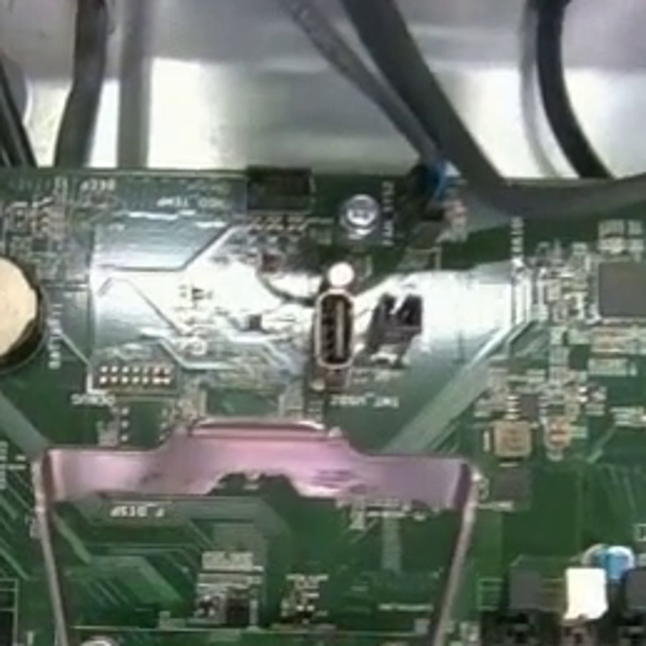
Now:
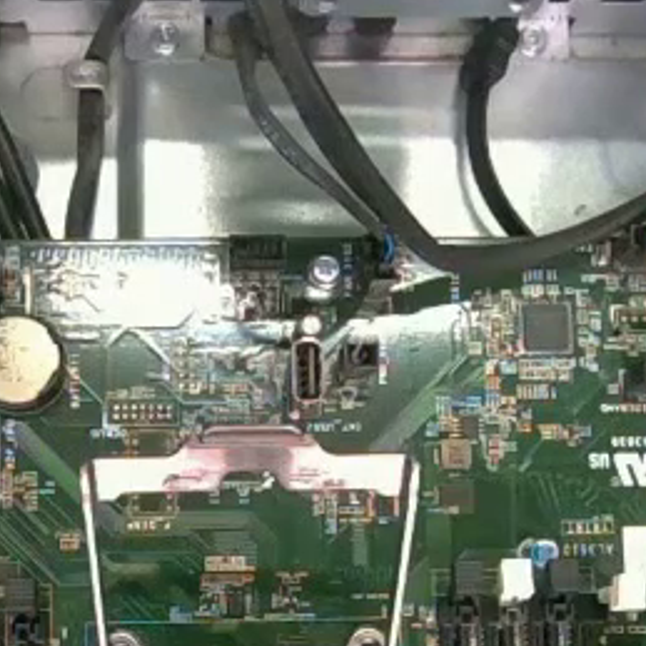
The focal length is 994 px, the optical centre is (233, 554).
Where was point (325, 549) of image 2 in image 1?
[349, 549]
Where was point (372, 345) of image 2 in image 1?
[415, 303]
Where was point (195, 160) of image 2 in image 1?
[212, 82]
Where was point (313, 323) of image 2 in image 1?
[343, 272]
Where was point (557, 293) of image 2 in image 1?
[641, 249]
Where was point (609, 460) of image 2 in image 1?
out of view
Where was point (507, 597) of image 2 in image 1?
[572, 615]
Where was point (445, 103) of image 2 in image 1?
[511, 23]
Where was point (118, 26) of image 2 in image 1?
out of view
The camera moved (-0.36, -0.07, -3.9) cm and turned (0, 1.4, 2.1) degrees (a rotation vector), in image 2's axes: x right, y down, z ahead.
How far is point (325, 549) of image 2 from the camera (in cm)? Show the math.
In image 1: (349, 549)
Lens distortion: small
Without the rotation = (349, 549) rotated by (0, -1.4, -2.1) degrees = (324, 545)
Parallax in y = 545 - 549 = -4 px, too small to triangulate
Depth: about 22.6 cm
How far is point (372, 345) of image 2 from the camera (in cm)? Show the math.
In image 1: (415, 303)
Lens distortion: small
Without the rotation = (415, 303) rotated by (0, -1.4, -2.1) degrees = (381, 298)
Parallax in y = 298 - 345 = -47 px
Pixels from centre = 298 - 554 = -256 px
Depth = (focal length * move down - pixels from centre * move ahead) / parallax = (994 * (-0.07) - (-256) * (-3.9)) / (-47) = (-69.58 - 998.4) / (-47) = -1067.98 / (-47) = 22.7 cm
